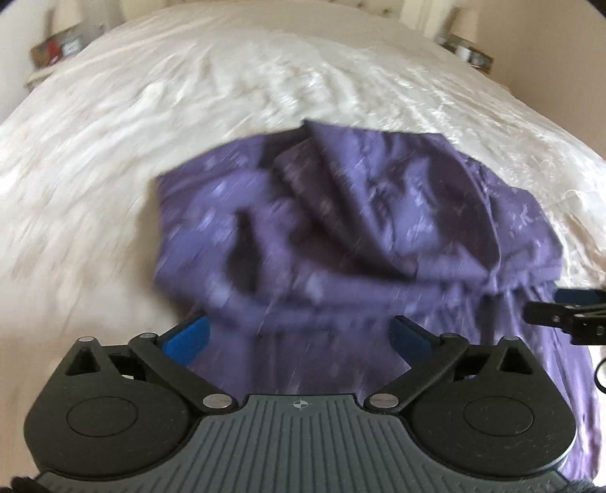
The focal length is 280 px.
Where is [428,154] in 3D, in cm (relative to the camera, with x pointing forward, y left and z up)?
(30.6, -15.1, 12.1)

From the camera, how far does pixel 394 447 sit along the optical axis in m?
0.045

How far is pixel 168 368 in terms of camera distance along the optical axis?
7.4 cm

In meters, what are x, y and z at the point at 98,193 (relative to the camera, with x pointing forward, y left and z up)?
(0.246, 0.229, 0.067)

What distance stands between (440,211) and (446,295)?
3.65 inches

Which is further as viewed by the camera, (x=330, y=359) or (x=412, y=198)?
(x=412, y=198)

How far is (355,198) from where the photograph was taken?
23.5cm

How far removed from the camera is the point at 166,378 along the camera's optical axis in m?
0.068

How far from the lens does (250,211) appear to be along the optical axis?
233 mm

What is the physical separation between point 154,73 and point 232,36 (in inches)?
12.20

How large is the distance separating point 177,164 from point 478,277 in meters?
0.328

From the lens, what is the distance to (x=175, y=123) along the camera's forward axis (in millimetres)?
334

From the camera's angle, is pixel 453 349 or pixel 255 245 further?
pixel 255 245

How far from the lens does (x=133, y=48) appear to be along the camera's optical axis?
493 millimetres

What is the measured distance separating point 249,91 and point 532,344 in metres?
0.530

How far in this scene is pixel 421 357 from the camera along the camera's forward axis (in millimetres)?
103
